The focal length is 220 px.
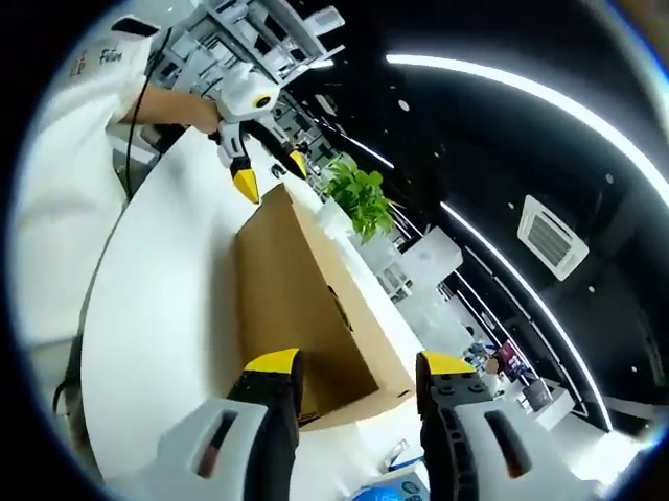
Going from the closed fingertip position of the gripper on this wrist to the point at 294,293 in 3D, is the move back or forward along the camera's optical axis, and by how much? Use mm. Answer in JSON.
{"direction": "forward", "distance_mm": 40}

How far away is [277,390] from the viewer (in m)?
0.070

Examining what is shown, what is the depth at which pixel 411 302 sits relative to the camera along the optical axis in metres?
1.229

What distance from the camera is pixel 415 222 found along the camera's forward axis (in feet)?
16.420

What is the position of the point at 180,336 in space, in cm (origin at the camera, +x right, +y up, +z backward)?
(-13.5, -6.5, -12.4)

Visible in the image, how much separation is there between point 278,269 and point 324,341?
0.311ft

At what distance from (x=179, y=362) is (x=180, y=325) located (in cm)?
3.4

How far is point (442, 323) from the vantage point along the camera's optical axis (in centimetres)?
111.7

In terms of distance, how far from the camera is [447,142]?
2675mm

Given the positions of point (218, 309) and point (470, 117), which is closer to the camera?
point (218, 309)

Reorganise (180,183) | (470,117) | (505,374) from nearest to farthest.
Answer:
(180,183), (470,117), (505,374)

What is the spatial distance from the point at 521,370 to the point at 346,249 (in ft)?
10.547

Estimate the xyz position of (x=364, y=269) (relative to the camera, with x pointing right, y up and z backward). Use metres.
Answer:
(0.061, -0.084, -1.191)

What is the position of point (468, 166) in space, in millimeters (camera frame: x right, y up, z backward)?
(1649, 1254, -2651)

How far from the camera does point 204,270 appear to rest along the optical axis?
19.9 centimetres

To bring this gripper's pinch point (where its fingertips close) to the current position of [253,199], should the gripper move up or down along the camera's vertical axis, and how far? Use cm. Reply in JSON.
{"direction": "up", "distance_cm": 12.4}

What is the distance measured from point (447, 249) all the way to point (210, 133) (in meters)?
5.244

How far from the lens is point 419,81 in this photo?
6.934ft

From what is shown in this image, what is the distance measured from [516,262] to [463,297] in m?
1.904

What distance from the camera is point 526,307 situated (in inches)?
136.71

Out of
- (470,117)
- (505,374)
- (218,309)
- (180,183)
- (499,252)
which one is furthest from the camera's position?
(499,252)

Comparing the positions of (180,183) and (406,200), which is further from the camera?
(406,200)

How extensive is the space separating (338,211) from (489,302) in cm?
477.1

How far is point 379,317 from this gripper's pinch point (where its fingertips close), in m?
0.609

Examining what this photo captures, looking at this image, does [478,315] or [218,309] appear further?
[478,315]

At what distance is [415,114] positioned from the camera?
2783mm

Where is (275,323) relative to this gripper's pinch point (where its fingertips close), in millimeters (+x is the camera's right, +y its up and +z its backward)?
(-73, 0, -35)
